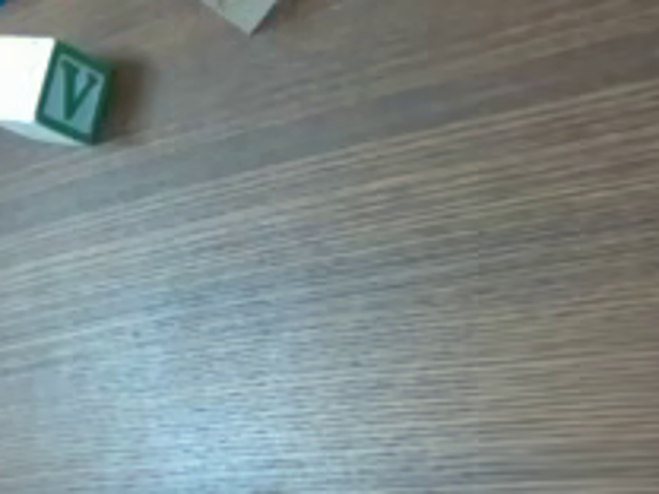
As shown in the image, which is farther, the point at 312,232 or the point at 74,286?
the point at 74,286

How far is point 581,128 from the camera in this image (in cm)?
27.4

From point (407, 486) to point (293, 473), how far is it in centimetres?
3.6

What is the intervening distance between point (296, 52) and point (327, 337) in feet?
0.303

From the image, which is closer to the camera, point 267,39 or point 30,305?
point 267,39

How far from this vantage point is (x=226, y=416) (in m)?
0.307

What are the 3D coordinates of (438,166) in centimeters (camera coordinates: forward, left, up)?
(29.1, -3.0, 2.2)

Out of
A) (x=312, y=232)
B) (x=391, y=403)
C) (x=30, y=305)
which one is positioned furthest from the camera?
(x=30, y=305)

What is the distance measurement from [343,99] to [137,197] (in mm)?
81

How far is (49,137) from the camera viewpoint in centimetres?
35.8

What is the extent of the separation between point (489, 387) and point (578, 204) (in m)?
0.053

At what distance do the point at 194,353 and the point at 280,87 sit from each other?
8.8 centimetres

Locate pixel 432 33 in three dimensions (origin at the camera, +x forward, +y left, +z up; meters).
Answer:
(0.302, -0.029, 0.062)

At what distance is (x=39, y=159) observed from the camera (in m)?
0.372

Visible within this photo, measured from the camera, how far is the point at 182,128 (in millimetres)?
341

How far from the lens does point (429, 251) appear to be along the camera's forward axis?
11.31 inches

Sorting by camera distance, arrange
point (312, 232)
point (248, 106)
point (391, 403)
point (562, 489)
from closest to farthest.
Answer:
point (562, 489), point (391, 403), point (312, 232), point (248, 106)

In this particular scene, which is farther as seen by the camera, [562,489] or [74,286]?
[74,286]

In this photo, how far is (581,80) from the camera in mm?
277

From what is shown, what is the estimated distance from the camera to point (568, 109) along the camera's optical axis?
0.277m

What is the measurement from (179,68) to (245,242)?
71 mm

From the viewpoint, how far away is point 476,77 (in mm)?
292

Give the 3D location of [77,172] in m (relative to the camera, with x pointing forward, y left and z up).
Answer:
(0.360, 0.089, 0.026)
